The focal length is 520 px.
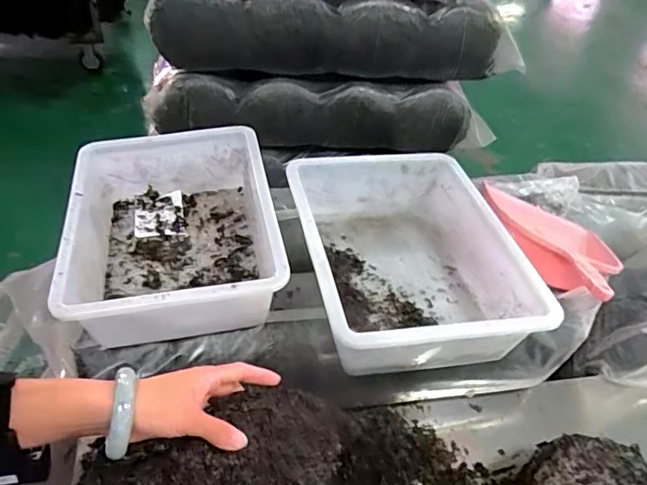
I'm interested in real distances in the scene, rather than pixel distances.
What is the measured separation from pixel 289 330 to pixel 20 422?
1.287ft

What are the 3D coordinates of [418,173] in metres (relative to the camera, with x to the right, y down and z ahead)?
(0.157, -0.115, 0.868)

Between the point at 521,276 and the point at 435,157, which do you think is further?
the point at 435,157

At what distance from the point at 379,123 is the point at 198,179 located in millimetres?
670

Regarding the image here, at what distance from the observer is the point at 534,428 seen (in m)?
0.94

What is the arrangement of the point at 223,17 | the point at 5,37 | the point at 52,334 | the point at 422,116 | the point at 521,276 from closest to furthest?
the point at 521,276, the point at 52,334, the point at 223,17, the point at 422,116, the point at 5,37

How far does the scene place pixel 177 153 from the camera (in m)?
0.85

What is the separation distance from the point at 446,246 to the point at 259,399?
1.607 ft

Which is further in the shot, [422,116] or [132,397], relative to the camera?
[422,116]

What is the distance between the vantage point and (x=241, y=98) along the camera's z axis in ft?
4.15

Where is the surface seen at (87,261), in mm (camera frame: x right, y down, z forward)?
(-358, 29, 767)

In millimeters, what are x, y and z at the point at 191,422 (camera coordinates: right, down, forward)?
(-111, 152, 432)

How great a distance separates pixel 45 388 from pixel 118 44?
97.77 inches

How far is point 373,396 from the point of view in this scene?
2.622 feet

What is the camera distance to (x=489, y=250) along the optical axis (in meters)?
0.77

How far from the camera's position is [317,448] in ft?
1.60

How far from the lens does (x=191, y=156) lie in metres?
0.86

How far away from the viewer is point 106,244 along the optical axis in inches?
31.71

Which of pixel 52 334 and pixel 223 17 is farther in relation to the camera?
pixel 223 17

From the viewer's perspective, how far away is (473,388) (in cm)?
83.2

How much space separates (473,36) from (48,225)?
2027mm

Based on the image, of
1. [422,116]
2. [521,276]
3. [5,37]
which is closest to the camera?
[521,276]

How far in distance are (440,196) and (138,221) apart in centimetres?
50.8
